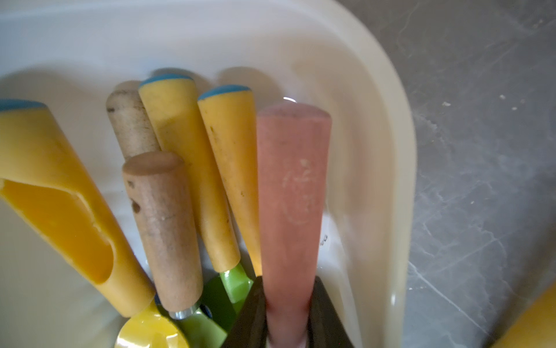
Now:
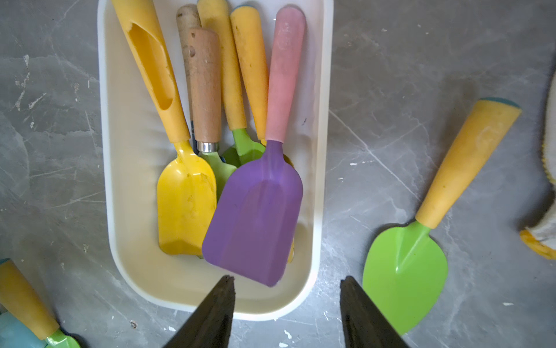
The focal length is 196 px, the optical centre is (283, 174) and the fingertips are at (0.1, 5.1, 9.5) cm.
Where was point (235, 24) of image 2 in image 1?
[209, 122]
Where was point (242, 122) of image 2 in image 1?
[231, 260]
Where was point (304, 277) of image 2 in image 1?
out of view
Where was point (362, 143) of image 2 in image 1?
[409, 264]
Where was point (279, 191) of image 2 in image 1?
out of view
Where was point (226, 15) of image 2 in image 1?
[193, 106]
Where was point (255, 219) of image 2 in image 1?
out of view
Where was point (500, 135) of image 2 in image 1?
out of view
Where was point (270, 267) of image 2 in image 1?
out of view
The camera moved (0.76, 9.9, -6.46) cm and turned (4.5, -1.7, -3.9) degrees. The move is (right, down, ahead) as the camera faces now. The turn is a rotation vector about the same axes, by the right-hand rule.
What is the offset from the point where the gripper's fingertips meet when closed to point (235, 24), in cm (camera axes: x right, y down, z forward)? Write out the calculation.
Same point in image 1: (209, 122)
Lens distortion: small
Without the rotation = (209, 122) rotated by (-4.5, 1.7, 3.9) degrees = (220, 134)
Disparity in y = 134 − 24 = 110 px
Pixels from centre = 134 − 174 = -40 px
Depth = (focal length × move down − pixels from centre × move ahead) / disparity = (196 × 9.9 − (-40) × (-6.46)) / 110 = (1940.4 − 258.4) / 110 = 1682 / 110 = 15.3 cm
Right of the camera ≈ -3.8 cm
Down from the camera ≈ -11.0 cm
From the fingertips = (right, down, depth) − fingertips = (-3.8, -11.0, 15.3) − (0.1, 5.1, 9.5) = (-3.9, -16.1, 5.8) cm
Is that point where the fingertips would close? no
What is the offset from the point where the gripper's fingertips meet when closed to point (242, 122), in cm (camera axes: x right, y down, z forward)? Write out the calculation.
Same point in image 1: (231, 260)
Lens distortion: small
Without the rotation = (231, 260) rotated by (-4.5, 1.7, 3.9) degrees = (229, 275)
Disparity in y = 275 − 122 = 153 px
Pixels from centre = 275 − 174 = 101 px
Depth = (focal length × move down − pixels from centre × move ahead) / disparity = (196 × 9.9 − 101 × (-6.46)) / 153 = (1940.4 − (-652.46)) / 153 = 2592.86 / 153 = 16.9 cm
Right of the camera ≈ -3.5 cm
Down from the camera ≈ -4.2 cm
From the fingertips = (right, down, depth) − fingertips = (-3.5, -4.2, 16.9) − (0.1, 5.1, 9.5) = (-3.6, -9.3, 7.4) cm
Is that point where the fingertips would close? no
